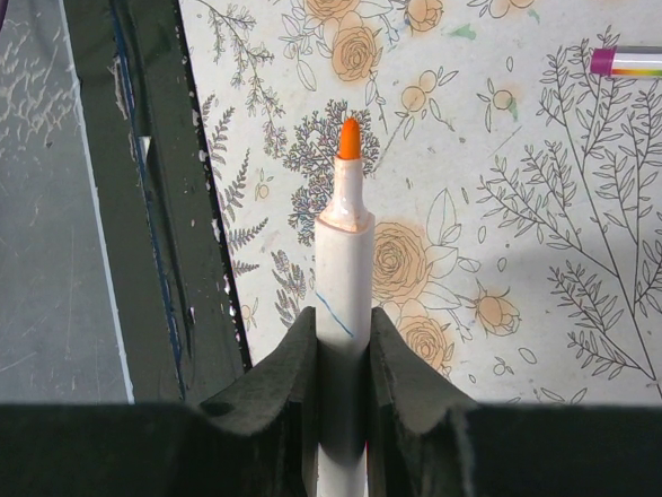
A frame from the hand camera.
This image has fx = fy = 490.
If you stretched a string from the spot at pixel 462,144 straight to the spot at pixel 627,258, how long would it be? (in centimeters) A rough figure will do.
Somewhere around 8 centimeters.
Looking at this photo, would you say the spot at pixel 97,468 is nearer to the camera than the spot at pixel 190,302?
yes
Of the spot at pixel 627,258 and the spot at pixel 352,237, which lies nearer to the camera?
That would be the spot at pixel 352,237.
The spot at pixel 515,202 closer than the spot at pixel 384,364?
no
Quick one: depth of the spot at pixel 462,144? (in centimeters) A rough figure will do.
The depth is 22 centimeters.
What's the straight distance from the spot at pixel 384,364 over to the spot at pixel 515,202? (in centimeters) A rough figure will do.
Approximately 13 centimeters.
Tell me the distance between the spot at pixel 97,468 and the spot at pixel 190,302. (in centimeters) A rough figure will do.
Close to 30 centimeters.
